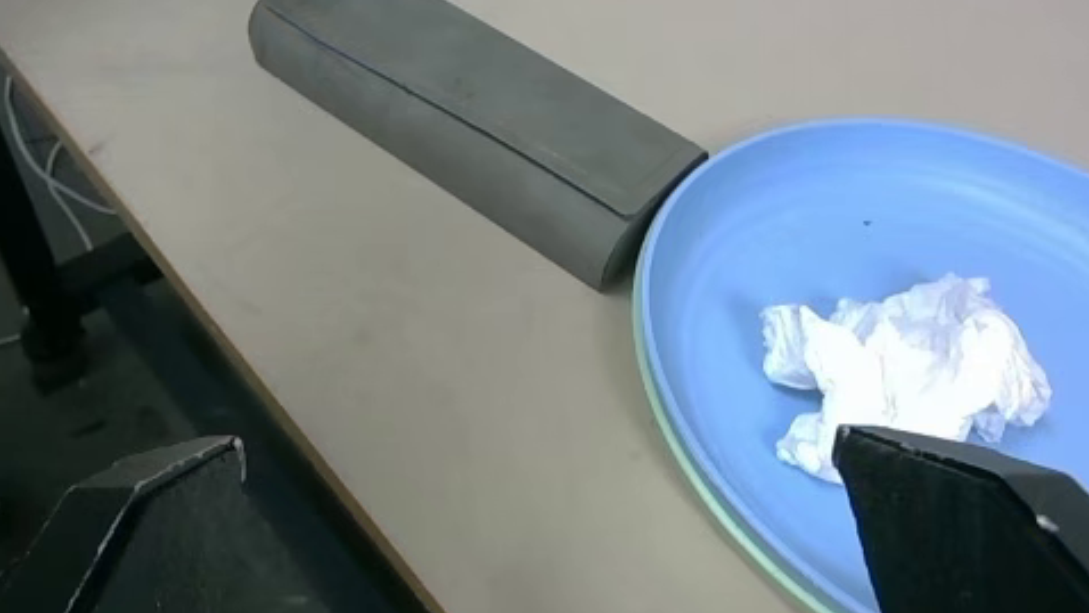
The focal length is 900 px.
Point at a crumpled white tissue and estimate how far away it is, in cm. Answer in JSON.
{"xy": [912, 358], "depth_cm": 22.3}
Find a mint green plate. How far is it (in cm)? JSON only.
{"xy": [748, 543], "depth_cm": 20.8}
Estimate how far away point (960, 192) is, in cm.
27.8
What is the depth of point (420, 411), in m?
0.242
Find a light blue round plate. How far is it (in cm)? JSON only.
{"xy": [903, 254], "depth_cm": 27.4}
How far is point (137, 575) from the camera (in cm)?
7.3
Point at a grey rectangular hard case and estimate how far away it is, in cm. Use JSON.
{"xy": [468, 105], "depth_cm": 27.3}
